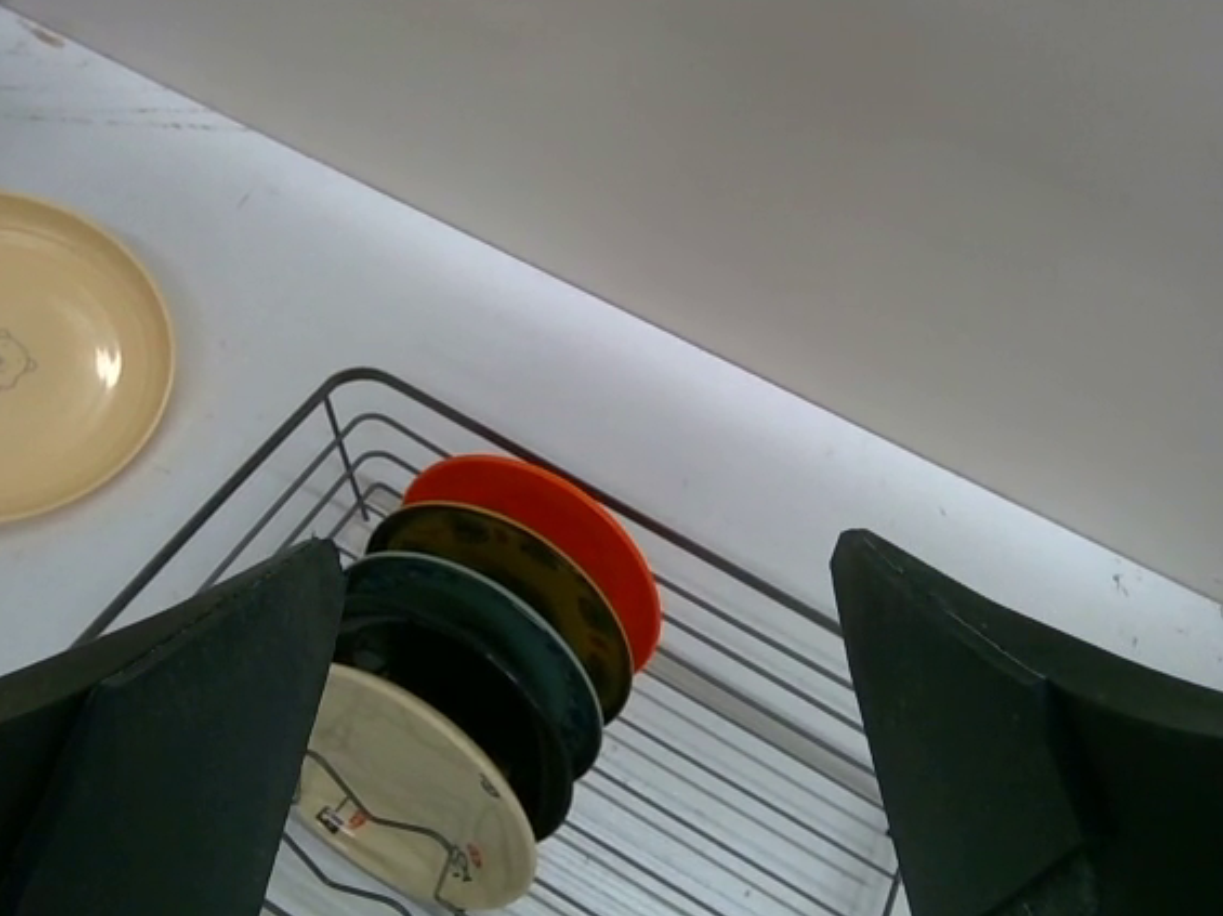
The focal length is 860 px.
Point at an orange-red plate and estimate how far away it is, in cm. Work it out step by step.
Position in the image: (509, 488)
Endpoints: (444, 461), (660, 616)
Apparent span = √((660 - 444)² + (616 - 461)²) = 266 px
Physical span ≈ 12.7 cm
Depth = focal length × physical span / apparent span = 860 × 12.7 / 266 = 41.1 cm
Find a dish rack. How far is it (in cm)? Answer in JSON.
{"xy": [726, 830], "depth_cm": 46.4}
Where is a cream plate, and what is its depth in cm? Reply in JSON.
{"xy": [46, 347], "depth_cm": 53.9}
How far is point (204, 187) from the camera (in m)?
0.635
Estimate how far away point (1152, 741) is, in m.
0.060
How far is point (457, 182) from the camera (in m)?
0.617
